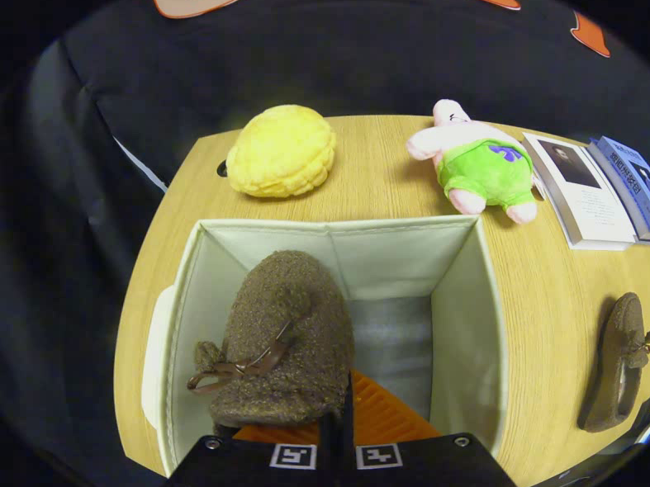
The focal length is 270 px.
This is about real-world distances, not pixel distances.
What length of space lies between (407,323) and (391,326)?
17 mm

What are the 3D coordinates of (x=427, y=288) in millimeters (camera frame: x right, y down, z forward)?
(102, 51, 253)

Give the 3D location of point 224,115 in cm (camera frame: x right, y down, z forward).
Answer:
(-26.7, -39.0, 60.8)

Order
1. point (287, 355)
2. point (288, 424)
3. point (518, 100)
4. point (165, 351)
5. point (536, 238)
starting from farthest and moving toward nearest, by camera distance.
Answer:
point (518, 100) → point (536, 238) → point (165, 351) → point (287, 355) → point (288, 424)

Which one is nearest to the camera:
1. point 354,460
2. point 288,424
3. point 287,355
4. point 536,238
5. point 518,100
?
point 354,460

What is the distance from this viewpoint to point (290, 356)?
10.9 cm

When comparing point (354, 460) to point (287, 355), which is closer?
point (354, 460)

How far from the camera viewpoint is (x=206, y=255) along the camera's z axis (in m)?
0.186

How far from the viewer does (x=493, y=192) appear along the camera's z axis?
27.0cm

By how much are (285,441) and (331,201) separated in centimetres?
35.5

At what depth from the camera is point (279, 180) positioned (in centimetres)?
33.3

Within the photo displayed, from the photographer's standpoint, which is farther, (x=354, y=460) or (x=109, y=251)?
(x=109, y=251)

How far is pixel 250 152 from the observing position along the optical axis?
32.6 cm

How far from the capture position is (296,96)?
0.542m

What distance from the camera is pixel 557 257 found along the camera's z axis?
0.281m

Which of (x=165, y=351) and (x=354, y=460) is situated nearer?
(x=354, y=460)

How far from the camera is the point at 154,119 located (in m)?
0.591

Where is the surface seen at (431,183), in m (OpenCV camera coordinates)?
(0.159, -0.106, 0.378)

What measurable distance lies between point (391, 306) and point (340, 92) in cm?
52.7

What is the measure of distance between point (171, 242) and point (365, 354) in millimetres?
376

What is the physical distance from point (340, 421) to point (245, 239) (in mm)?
151

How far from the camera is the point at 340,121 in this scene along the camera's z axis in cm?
49.3

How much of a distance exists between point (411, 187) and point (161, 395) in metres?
0.402
